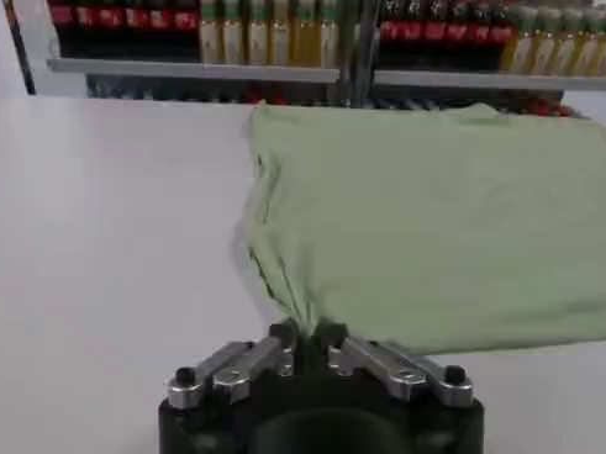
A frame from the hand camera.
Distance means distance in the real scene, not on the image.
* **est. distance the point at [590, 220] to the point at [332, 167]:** 24.8cm
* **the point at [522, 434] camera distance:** 21.8cm
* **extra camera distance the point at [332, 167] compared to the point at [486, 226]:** 7.5cm
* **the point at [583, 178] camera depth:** 46.4cm
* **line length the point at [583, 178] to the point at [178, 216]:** 43.6cm
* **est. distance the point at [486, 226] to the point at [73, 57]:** 130.1cm
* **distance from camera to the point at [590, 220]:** 38.9cm
